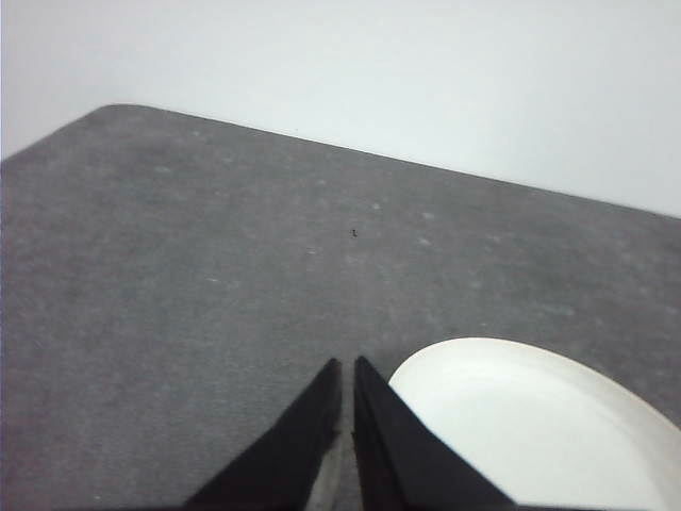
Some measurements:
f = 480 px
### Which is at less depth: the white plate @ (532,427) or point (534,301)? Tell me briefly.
That would be the white plate @ (532,427).

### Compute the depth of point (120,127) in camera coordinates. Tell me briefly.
60.0 centimetres.

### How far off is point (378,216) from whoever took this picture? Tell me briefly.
About 53.8 centimetres from the camera.

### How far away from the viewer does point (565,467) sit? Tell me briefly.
Around 28.4 centimetres.

